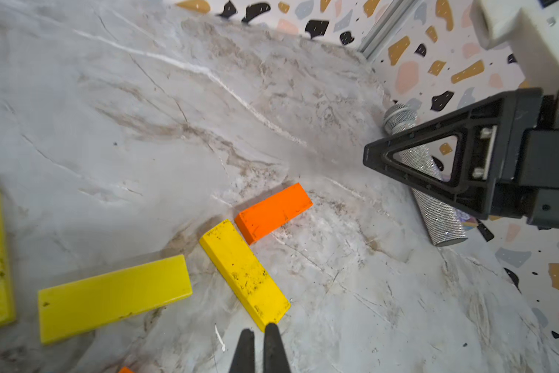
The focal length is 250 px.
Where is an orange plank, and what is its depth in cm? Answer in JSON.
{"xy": [263, 217], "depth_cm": 24.1}
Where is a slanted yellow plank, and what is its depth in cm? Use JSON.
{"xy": [80, 305], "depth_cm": 15.6}
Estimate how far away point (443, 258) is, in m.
0.362
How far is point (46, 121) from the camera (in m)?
0.210
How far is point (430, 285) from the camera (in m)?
0.325
